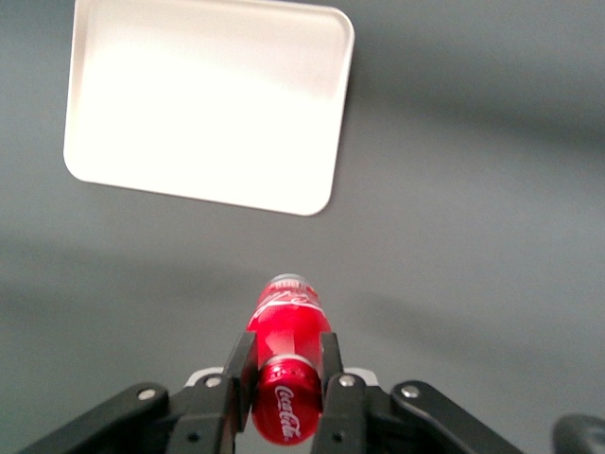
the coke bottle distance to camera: 13.5 centimeters
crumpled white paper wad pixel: not visible
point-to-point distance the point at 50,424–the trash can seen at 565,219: not in view
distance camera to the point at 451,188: 48.4 centimeters
